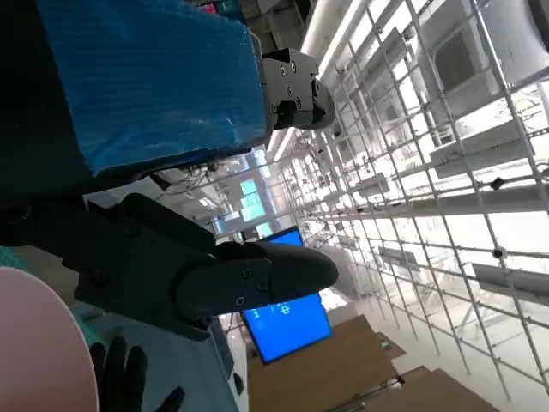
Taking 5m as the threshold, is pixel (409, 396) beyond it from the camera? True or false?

false

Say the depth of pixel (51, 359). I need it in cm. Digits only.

30.6

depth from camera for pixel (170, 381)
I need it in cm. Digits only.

102.3

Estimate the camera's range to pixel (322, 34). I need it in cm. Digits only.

423.5

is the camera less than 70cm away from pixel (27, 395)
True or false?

true

